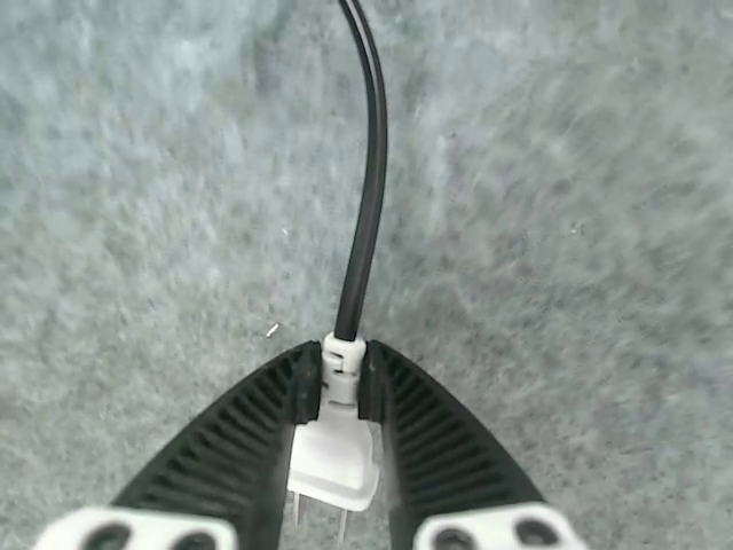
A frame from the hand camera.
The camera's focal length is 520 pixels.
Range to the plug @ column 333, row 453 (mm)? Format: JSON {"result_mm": 133}
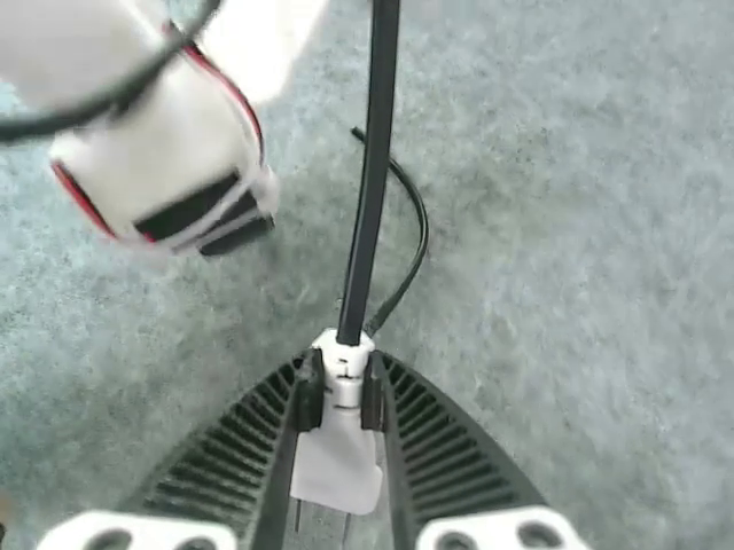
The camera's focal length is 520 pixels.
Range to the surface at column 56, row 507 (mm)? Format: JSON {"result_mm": 197}
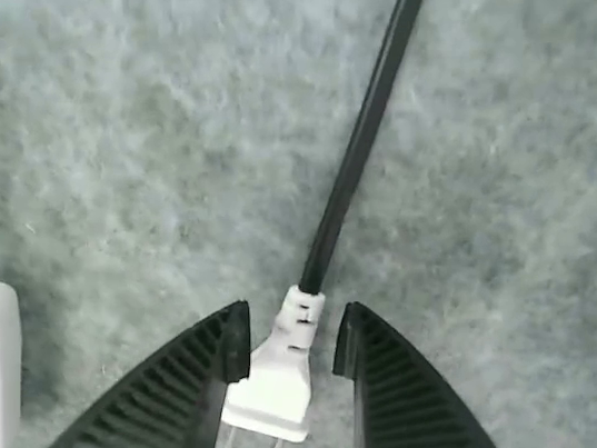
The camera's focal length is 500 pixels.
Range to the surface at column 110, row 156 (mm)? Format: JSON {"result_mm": 134}
